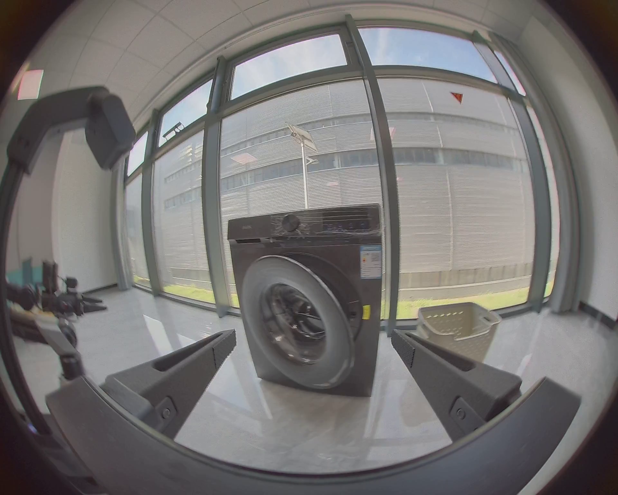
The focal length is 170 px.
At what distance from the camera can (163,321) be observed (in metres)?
1.255

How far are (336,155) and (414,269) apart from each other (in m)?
0.970

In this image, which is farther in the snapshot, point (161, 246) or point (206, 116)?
point (161, 246)

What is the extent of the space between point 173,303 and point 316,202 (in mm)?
2136

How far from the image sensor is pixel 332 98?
105.7cm

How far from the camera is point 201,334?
3.711ft

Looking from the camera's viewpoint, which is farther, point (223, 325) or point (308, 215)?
point (223, 325)

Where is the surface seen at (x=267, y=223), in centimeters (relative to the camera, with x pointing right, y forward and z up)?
(-15.1, 58.7, 8.5)

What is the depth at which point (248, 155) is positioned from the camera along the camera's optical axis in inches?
51.31

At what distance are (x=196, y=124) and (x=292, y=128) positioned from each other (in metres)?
1.196

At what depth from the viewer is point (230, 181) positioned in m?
1.379

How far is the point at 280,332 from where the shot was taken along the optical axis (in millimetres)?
645

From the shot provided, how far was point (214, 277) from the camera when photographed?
1382mm

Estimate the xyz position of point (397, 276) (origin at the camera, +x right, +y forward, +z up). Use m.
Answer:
(0.553, 0.965, -0.185)

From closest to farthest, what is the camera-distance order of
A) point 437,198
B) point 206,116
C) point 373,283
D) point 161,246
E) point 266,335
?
point 373,283
point 266,335
point 437,198
point 206,116
point 161,246

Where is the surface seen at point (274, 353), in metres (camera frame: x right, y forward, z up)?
(-0.153, 0.654, -0.467)

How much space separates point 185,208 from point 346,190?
1706 millimetres

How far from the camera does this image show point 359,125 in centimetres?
103.9

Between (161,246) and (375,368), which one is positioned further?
(161,246)

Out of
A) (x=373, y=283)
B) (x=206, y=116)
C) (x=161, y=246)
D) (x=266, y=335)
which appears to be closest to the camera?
(x=373, y=283)

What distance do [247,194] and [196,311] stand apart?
135.1 cm

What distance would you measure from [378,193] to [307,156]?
592mm

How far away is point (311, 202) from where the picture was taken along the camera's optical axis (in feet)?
3.938
